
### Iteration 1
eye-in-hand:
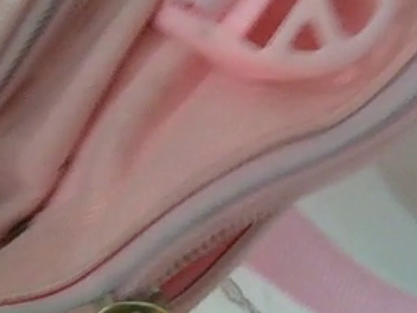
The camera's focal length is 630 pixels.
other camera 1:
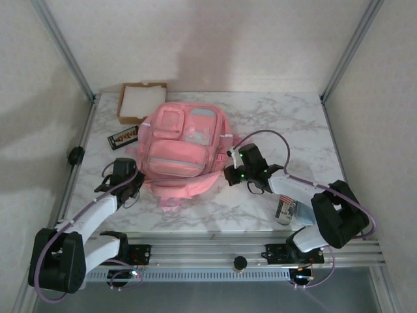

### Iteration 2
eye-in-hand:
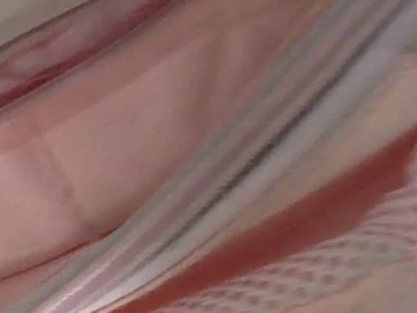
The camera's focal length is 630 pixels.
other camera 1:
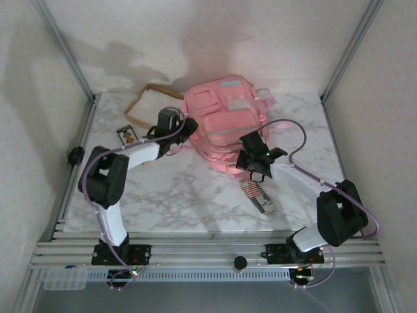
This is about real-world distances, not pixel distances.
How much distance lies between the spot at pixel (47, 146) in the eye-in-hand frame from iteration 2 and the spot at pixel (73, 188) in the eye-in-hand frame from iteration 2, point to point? 0.4 inches
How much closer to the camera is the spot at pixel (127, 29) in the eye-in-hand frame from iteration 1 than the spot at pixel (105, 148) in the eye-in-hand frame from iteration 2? 1.1 inches
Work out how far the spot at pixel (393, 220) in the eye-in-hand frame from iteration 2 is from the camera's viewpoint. 5.1 inches
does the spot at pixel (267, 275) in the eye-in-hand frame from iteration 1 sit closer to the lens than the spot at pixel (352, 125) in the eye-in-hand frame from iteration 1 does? No
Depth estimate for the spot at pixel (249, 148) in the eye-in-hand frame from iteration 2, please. 4.8 inches
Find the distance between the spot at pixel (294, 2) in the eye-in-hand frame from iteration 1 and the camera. 3.9 inches
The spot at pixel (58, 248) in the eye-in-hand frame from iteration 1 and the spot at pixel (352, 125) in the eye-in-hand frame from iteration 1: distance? 1.8 inches
